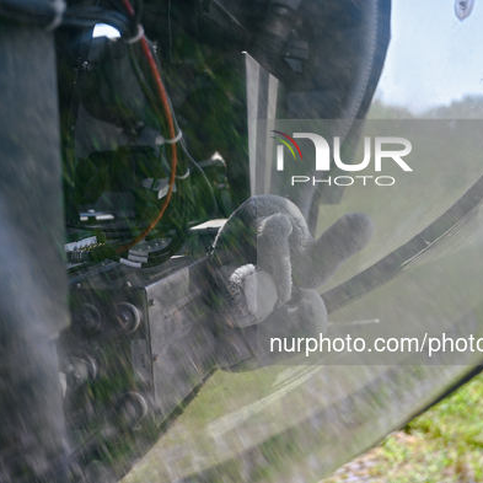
Query: What's the distance from my viewpoint to the orange cable?
1: 0.358 m
2: 0.725 m
Result: 2: 0.725 m
Query: What's the distance from my viewpoint to the grey soft toy?
1: 1.393 m
2: 0.786 m
3: 0.251 m
4: 0.444 m
Result: 2: 0.786 m
Query: What's the distance from my viewpoint to point <425, 182>?
1: 1.090 m
2: 0.702 m
Result: 1: 1.090 m
